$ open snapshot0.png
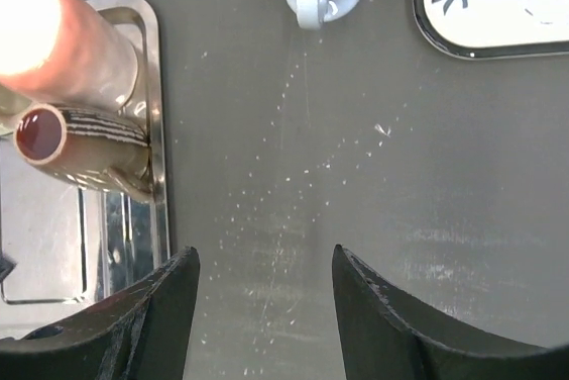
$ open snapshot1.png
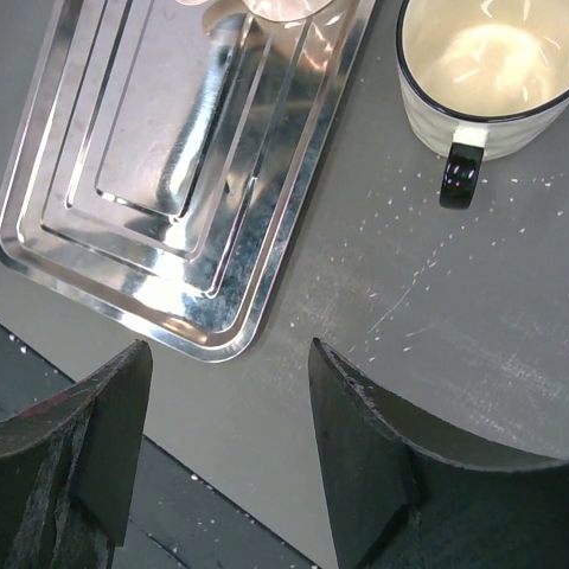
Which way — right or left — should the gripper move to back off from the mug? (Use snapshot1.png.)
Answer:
Left.
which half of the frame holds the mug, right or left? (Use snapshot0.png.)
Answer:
Left.
